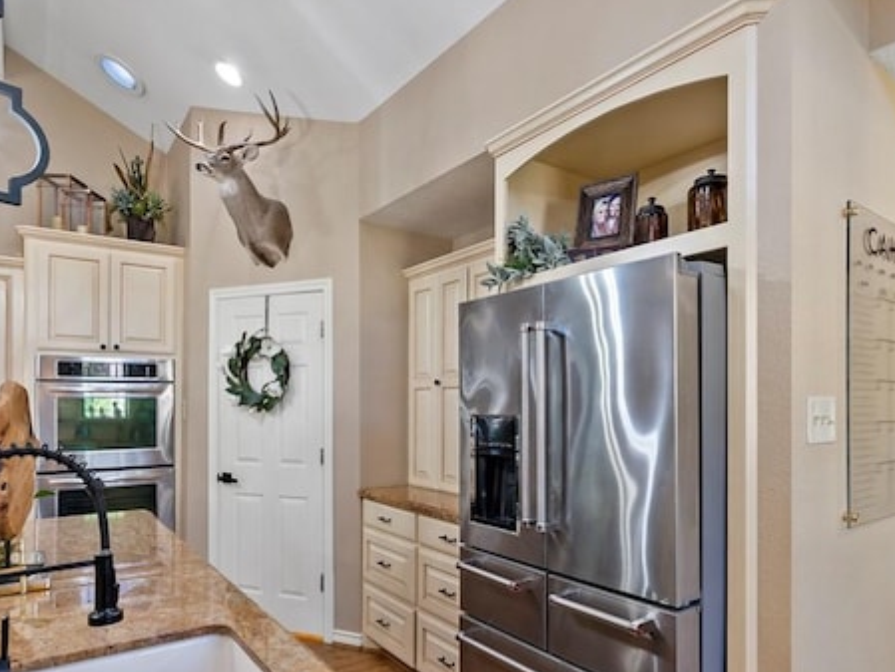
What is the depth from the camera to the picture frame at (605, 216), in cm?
205.9
